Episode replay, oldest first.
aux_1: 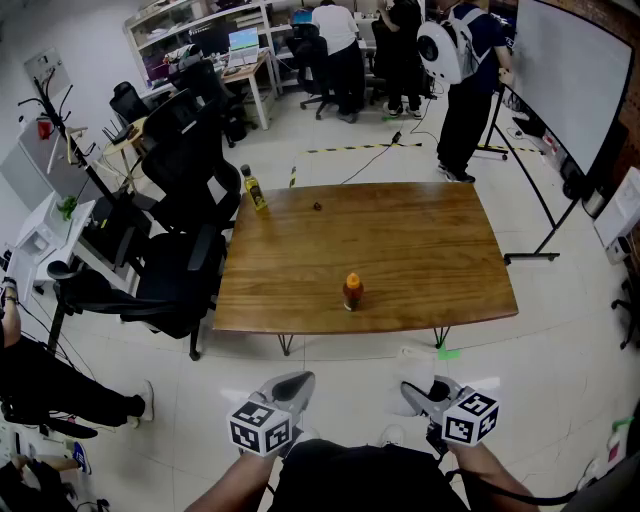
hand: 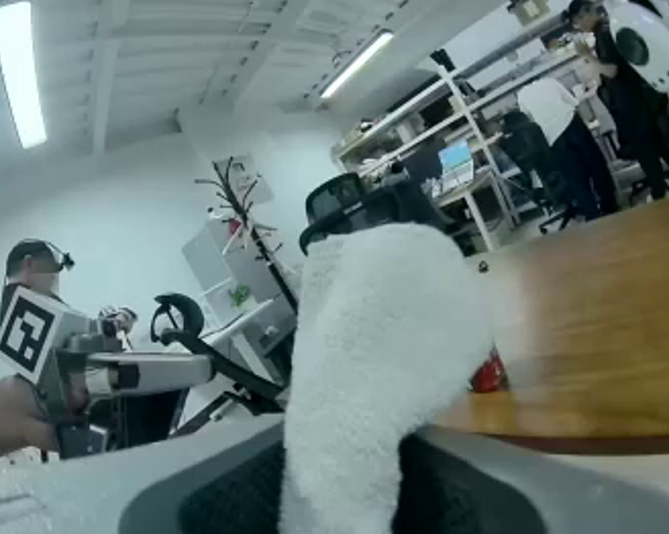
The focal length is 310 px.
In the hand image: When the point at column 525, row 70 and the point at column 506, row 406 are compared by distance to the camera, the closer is the point at column 506, row 406.
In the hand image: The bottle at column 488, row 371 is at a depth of 34 cm.
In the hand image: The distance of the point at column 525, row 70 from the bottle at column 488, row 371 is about 385 cm.
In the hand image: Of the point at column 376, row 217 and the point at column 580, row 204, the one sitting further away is the point at column 580, row 204.
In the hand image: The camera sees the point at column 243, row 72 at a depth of 292 cm.
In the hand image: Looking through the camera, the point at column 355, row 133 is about 398 cm away.
